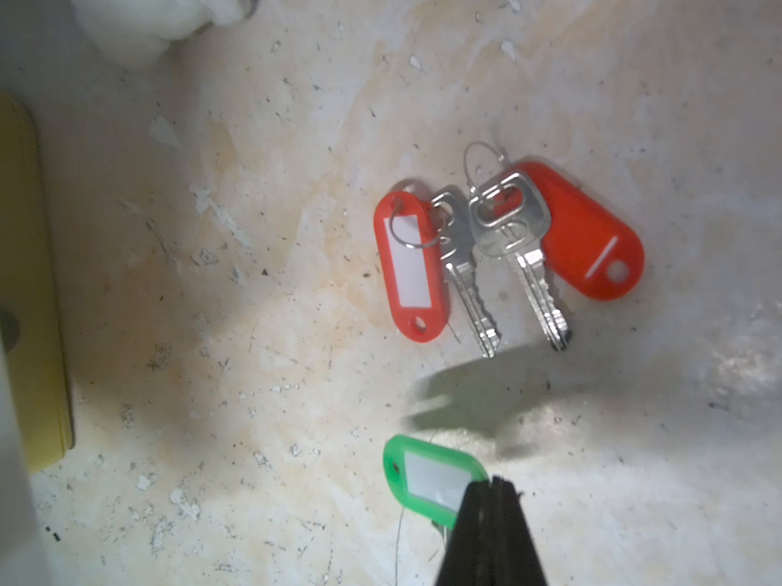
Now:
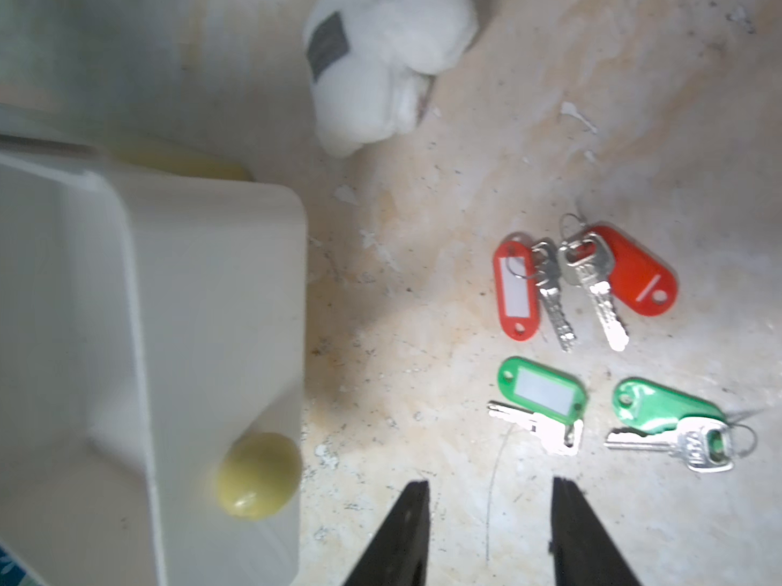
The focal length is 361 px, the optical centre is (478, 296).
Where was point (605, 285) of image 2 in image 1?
[538, 255]
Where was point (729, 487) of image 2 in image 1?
[716, 539]
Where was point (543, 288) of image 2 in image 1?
[450, 264]
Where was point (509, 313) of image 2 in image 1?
[404, 302]
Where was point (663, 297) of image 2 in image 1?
[624, 270]
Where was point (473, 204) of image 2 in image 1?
[343, 137]
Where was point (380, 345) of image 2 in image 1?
[236, 353]
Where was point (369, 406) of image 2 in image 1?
[231, 438]
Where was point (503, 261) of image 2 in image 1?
[387, 224]
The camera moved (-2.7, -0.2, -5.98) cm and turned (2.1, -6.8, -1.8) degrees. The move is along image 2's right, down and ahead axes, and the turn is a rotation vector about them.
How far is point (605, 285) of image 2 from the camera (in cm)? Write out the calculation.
In image 1: (538, 255)
Lens distortion: small
Corrected for the turn = (538, 255) rotated by (-2.1, 6.8, 1.8) degrees = (584, 270)
Shift in x = 584 - 605 = -21 px
Pixels from centre = 584 - 478 = 106 px
Depth = (focal length * move right - pixels from centre * move ahead) / shift = (361 * (-2.7) - 106 * (-5.98)) / (-21) = (-974.7 - (-633.88)) / (-21) = -340.82 / (-21) = 16.2 cm
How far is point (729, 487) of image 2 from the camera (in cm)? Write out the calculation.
In image 1: (716, 539)
Lens distortion: small, but non-square pixels can throw off triangulation
Depth: about 16.0 cm
